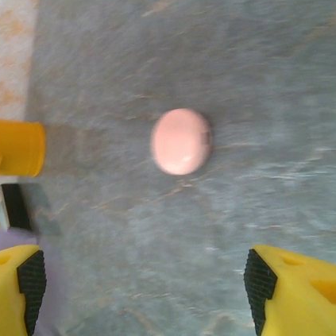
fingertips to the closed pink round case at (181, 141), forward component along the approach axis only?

It's 13.0 centimetres.

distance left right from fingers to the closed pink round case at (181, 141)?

About 2.6 centimetres to the right, I think.

